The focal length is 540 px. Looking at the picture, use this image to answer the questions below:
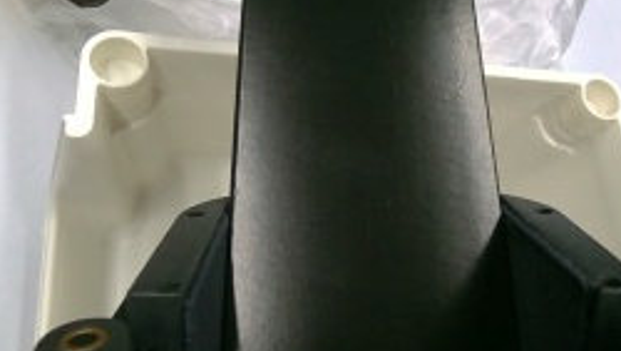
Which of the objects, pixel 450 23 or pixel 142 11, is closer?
pixel 450 23

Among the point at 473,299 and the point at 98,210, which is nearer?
the point at 473,299

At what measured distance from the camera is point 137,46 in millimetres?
166

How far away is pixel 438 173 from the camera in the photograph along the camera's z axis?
0.093 meters

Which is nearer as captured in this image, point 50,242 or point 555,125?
point 50,242

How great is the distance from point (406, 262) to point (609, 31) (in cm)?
31.8

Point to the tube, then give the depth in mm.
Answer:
(358, 125), 95 mm

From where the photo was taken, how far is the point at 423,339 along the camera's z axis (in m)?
0.083

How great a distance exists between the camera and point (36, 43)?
0.800 feet

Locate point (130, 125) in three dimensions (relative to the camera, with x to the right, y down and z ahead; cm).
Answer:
(-6.0, -1.6, 18.1)

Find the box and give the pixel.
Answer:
[103, 187]

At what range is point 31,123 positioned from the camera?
0.760ft

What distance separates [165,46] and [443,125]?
0.104 metres

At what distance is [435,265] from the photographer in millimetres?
87

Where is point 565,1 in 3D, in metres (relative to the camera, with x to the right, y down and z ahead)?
(0.105, -0.072, 0.224)

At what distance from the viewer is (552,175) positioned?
23.4cm

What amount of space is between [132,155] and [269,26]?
0.114 meters

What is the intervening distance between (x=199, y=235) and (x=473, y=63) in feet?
0.194

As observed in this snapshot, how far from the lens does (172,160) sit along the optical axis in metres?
0.231
